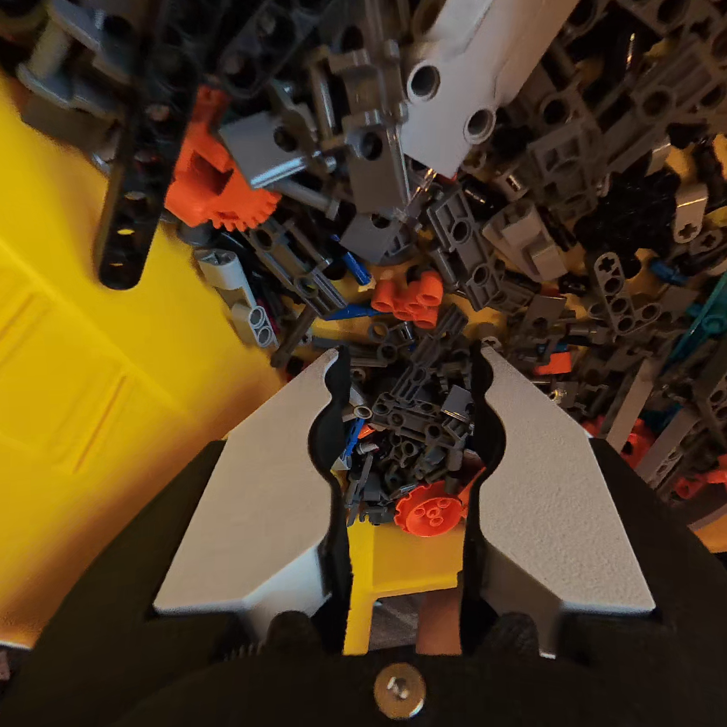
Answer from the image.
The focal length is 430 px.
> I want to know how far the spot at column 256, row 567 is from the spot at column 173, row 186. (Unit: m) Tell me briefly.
Approximately 0.081 m.
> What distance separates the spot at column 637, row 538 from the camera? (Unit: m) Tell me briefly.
Looks like 0.065 m.
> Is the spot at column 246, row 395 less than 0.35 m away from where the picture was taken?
Yes
